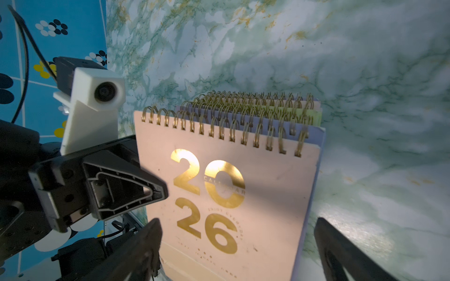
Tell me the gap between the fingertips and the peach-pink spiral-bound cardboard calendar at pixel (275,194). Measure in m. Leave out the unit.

0.032

